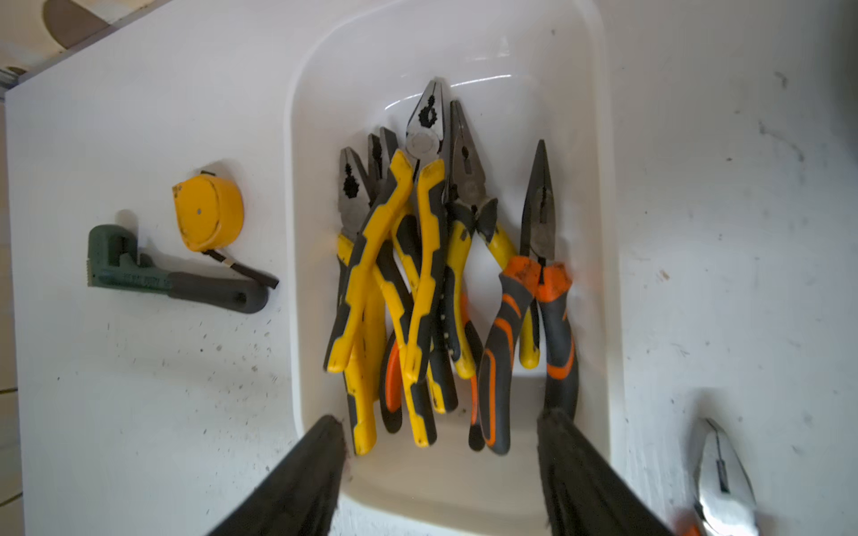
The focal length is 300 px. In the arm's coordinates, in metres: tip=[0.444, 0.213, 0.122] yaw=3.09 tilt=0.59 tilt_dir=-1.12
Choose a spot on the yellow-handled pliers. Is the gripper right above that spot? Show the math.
Yellow-handled pliers: at (472, 209)
Going straight down, the gripper lands at: (475, 368)
Offset right in the image ≈ -0.004 m
Offset up in the image ≈ 0.085 m
Image right, in the arm's axes = (cos(yaw), sin(yaw)) = (cos(3.09), sin(3.09)) = (-0.999, 0.052)
Image up, in the arm's axes = (-sin(yaw), cos(yaw)) = (-0.052, -0.999)
Move = offset right * image right + offset up * image up = -0.004 * (-0.999, 0.052) + 0.085 * (-0.052, -0.999) = (0.000, -0.085) m
Target = tip + move = (0.444, 0.213) + (0.000, -0.085) = (0.444, 0.128) m
Length of the move = sqrt(0.000^2 + (-0.085)^2) = 0.085 m
Lined up (within 0.02 m)? 0.085 >= 0.02, so no
